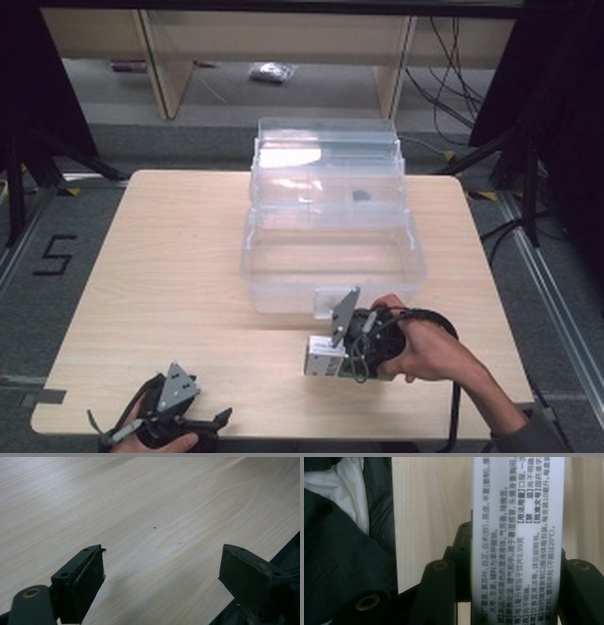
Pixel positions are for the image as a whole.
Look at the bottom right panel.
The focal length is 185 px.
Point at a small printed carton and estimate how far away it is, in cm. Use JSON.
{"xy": [516, 506], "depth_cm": 6.1}
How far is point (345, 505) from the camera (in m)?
0.247
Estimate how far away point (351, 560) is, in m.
0.260
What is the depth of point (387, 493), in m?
0.280
